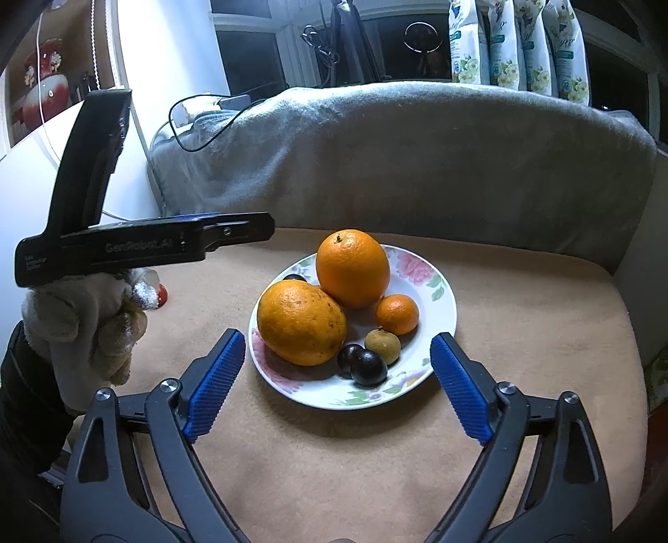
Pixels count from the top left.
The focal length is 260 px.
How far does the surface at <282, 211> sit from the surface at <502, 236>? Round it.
28 cm.
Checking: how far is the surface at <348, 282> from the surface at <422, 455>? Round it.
14 cm.
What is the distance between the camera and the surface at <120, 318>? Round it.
12 cm.
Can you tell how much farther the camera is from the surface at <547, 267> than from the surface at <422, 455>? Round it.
9 cm.
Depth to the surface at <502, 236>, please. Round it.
25 cm.
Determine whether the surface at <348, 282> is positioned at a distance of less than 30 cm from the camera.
Yep.
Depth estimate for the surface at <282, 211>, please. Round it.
33 cm.
